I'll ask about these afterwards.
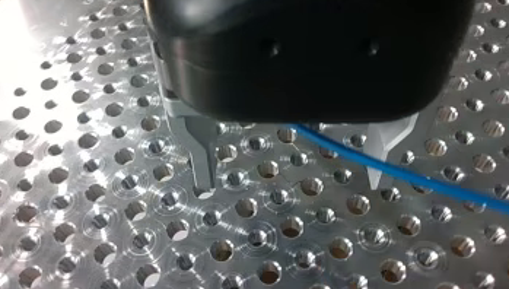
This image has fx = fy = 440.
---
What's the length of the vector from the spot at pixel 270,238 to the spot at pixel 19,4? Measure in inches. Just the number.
8.1

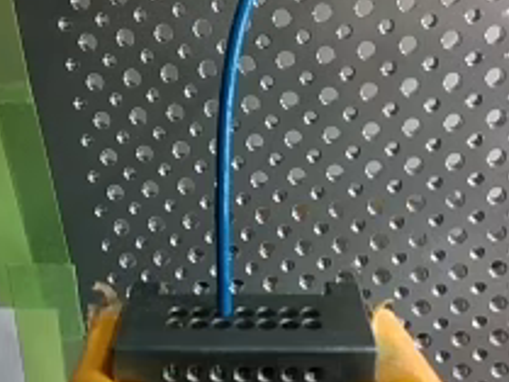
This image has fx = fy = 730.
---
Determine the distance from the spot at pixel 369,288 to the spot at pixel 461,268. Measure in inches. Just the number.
2.0

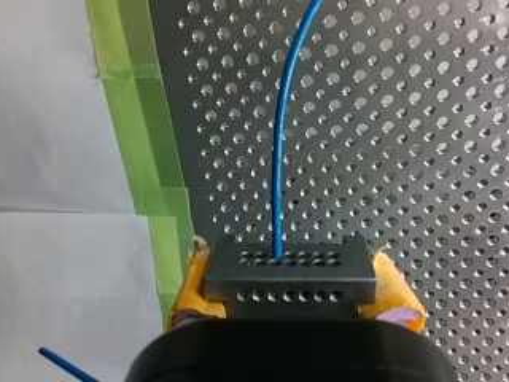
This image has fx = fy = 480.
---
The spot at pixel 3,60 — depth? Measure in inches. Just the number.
16.1

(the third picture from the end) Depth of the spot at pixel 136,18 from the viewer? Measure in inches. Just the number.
9.8

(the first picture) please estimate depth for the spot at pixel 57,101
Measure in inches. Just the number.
8.6

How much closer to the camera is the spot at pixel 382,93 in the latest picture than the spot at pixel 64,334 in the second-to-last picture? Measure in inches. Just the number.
2.6

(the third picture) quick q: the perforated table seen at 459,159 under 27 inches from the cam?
yep

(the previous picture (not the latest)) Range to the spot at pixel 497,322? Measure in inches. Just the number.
15.8

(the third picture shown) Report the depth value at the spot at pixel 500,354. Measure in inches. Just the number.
16.4

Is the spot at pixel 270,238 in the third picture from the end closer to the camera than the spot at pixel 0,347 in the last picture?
yep

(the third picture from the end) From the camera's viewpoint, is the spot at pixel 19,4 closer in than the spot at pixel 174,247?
nope

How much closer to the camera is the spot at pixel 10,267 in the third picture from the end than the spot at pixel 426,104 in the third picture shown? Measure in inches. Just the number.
7.3

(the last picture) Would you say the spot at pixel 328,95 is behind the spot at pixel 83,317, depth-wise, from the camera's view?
nope

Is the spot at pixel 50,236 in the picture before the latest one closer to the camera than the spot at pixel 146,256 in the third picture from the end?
nope

